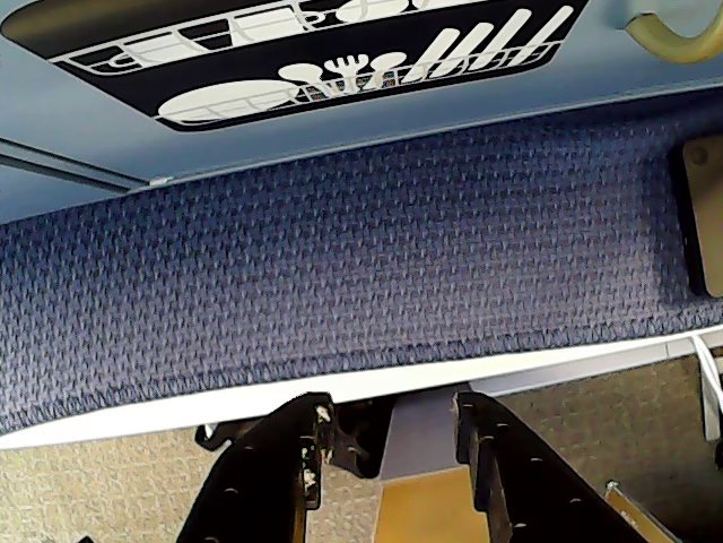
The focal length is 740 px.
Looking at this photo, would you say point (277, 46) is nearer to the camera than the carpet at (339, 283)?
yes
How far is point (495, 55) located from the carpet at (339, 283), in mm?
approx. 144 mm
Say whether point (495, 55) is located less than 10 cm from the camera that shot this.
no
